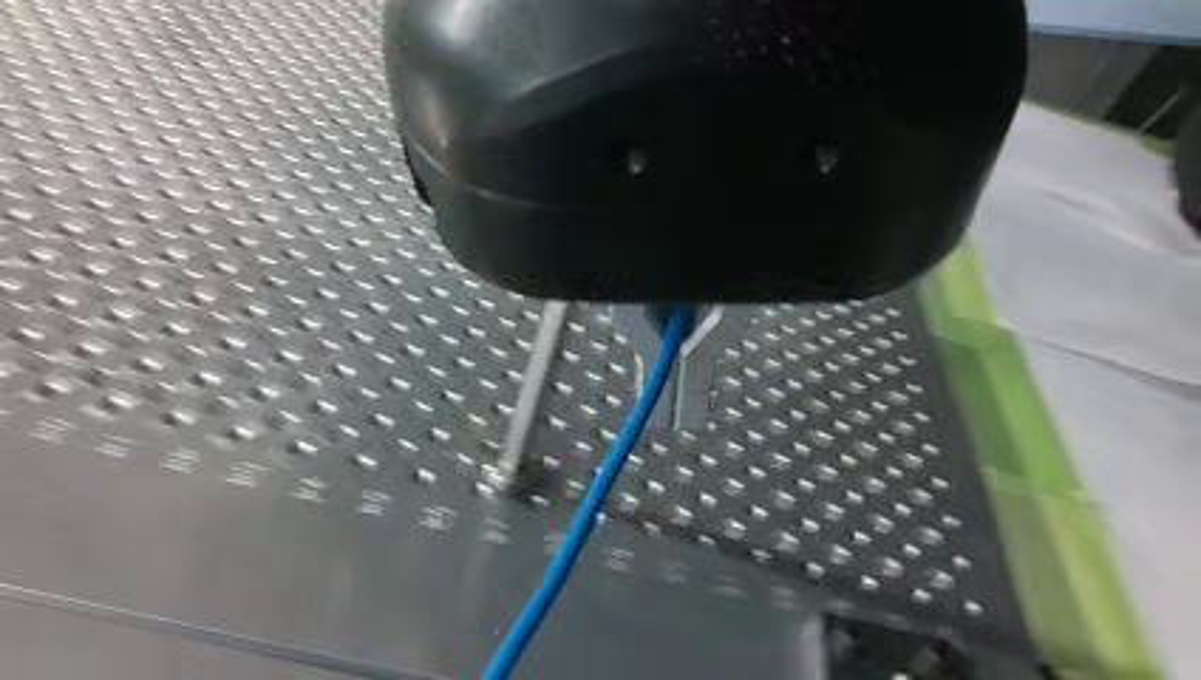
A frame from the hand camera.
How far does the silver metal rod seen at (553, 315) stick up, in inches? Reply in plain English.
I'd say 3.0 inches.
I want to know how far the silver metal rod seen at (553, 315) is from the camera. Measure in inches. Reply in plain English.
The camera is 9.8 inches from the silver metal rod seen at (553, 315).
